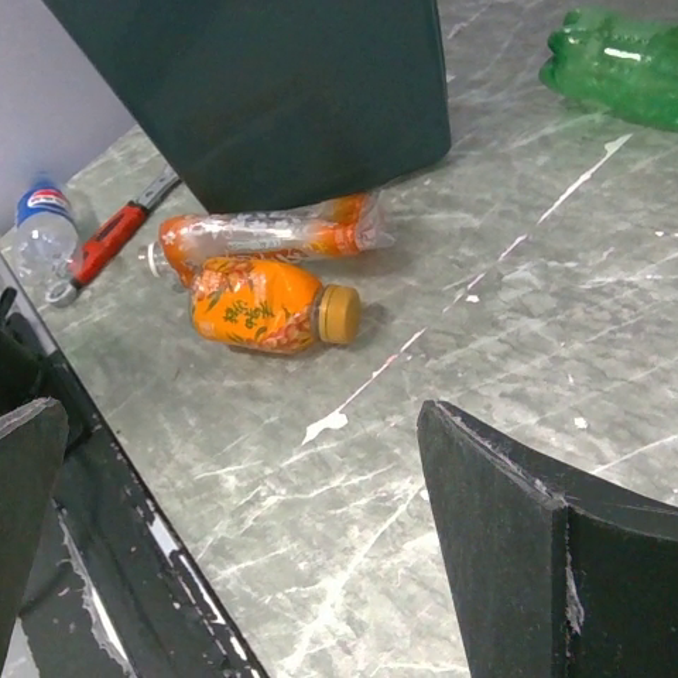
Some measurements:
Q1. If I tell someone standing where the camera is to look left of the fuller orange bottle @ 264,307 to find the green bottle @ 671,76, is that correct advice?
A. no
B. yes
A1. A

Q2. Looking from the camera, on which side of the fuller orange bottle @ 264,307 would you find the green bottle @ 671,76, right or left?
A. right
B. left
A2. A

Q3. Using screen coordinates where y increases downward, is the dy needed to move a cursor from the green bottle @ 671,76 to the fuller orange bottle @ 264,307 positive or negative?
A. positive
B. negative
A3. A

